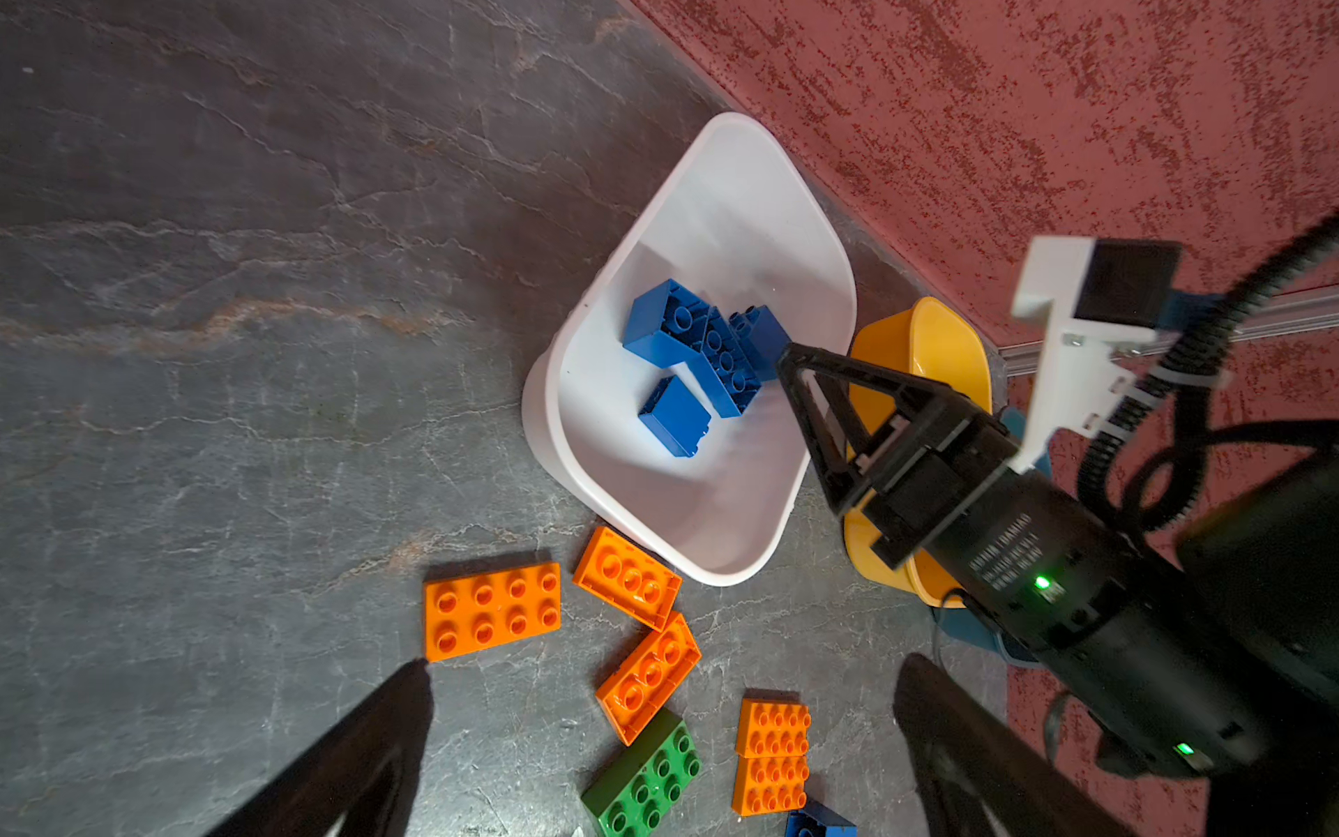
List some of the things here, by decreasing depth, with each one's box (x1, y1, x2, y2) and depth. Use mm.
white plastic bin: [522, 114, 856, 586]; 348 mm
orange toy brick: [736, 699, 811, 759]; 327 mm
orange toy brick: [732, 755, 809, 816]; 321 mm
blue toy brick: [688, 306, 761, 418]; 310 mm
blue toy brick: [639, 375, 710, 457]; 292 mm
orange toy brick: [596, 612, 702, 745]; 270 mm
blue toy brick: [623, 280, 709, 368]; 269 mm
orange toy brick: [574, 526, 682, 631]; 266 mm
green toy brick: [582, 709, 702, 837]; 248 mm
orange toy brick: [424, 563, 561, 662]; 219 mm

